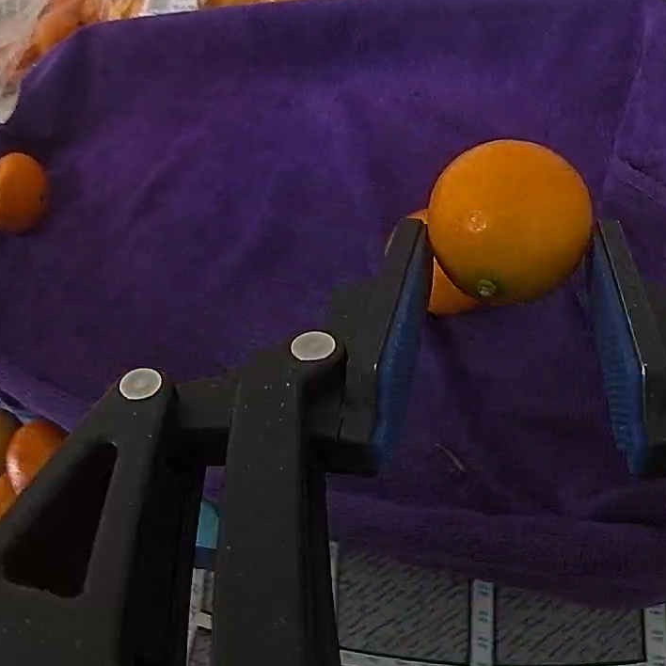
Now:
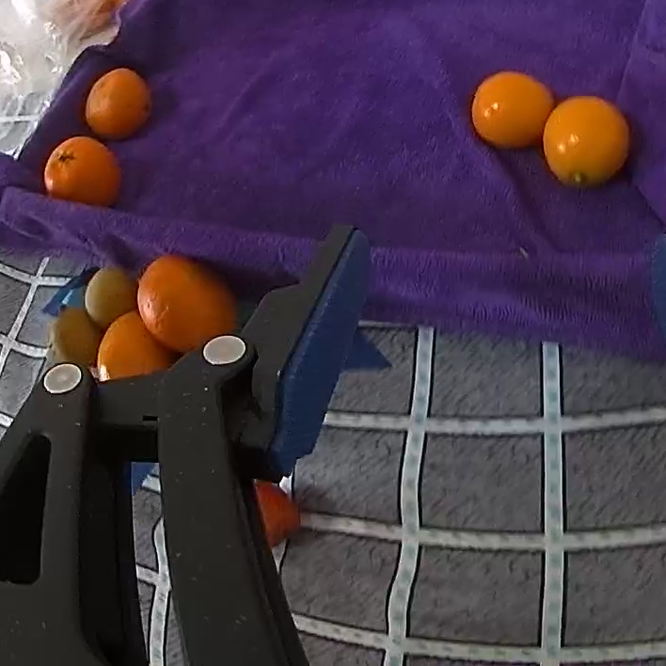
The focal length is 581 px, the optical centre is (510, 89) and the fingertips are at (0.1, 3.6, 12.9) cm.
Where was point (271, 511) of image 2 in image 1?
out of view
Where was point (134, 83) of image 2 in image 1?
[29, 170]
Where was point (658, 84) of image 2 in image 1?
[646, 218]
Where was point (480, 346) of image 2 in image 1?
[394, 574]
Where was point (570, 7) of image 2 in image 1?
[536, 81]
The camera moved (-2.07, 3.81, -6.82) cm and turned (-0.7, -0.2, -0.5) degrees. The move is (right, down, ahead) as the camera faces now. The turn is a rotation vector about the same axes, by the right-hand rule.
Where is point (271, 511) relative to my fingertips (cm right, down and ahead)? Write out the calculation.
In image 1: out of view, so can't triangulate
Depth ≈ 12.4 cm
Right of the camera ≈ -6.9 cm
Down from the camera ≈ 12.2 cm
Offset = (right, down, depth) - fingertips = (-6.9, 12.2, 12.4) - (0.1, 3.6, 12.9) = (-7.0, 8.6, -0.5) cm
Between the fingers? no
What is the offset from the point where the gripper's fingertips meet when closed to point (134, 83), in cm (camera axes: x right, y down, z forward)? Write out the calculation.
In image 1: (29, 170)
Lens distortion: too large to triangulate
Depth ≈ 27.1 cm
Right of the camera ≈ -20.7 cm
Down from the camera ≈ -0.4 cm
Offset = (right, down, depth) - fingertips = (-20.7, -0.4, 27.1) - (0.1, 3.6, 12.9) = (-20.8, -4.0, 14.2) cm
Between the fingers? no
